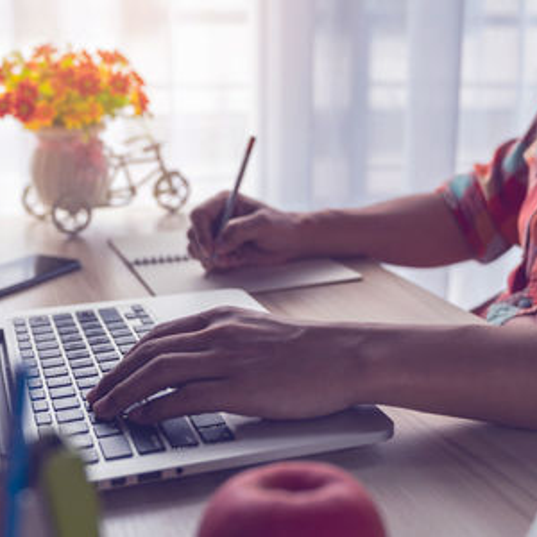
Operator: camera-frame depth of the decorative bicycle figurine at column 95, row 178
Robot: 1.217 m or so.
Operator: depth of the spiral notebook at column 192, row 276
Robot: 1.052 m or so.
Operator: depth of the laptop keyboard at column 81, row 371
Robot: 0.829 m or so.
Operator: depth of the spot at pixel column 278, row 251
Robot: 1.078 m or so.
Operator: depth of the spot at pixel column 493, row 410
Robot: 0.768 m or so.
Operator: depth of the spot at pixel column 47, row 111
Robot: 1.178 m or so.
